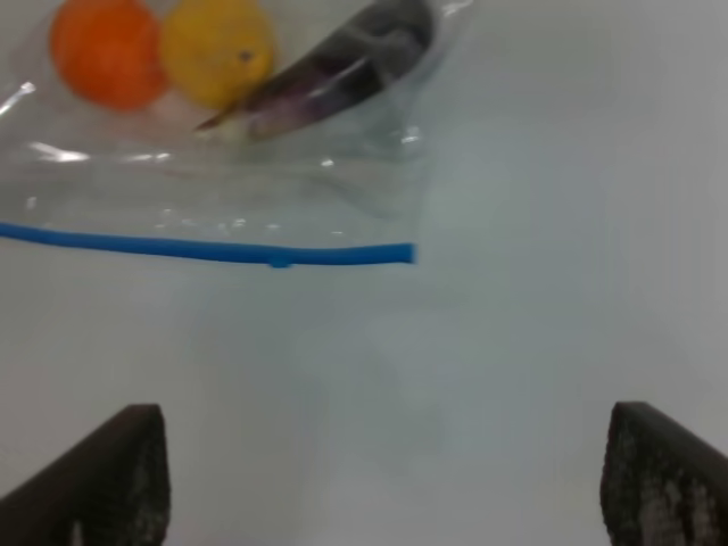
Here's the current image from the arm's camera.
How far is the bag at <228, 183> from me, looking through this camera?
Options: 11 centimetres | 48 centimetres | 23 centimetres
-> 48 centimetres
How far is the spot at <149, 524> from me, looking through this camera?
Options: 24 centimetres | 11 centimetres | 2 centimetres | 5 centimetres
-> 11 centimetres
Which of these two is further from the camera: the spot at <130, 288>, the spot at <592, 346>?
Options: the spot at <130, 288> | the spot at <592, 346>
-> the spot at <130, 288>
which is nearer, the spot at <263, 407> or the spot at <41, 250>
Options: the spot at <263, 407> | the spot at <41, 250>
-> the spot at <263, 407>
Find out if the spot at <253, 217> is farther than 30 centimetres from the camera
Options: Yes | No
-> Yes
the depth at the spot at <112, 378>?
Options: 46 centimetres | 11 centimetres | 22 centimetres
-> 46 centimetres
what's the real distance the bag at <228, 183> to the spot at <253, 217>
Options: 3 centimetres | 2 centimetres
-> 3 centimetres
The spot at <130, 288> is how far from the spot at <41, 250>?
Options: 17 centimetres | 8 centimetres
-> 8 centimetres
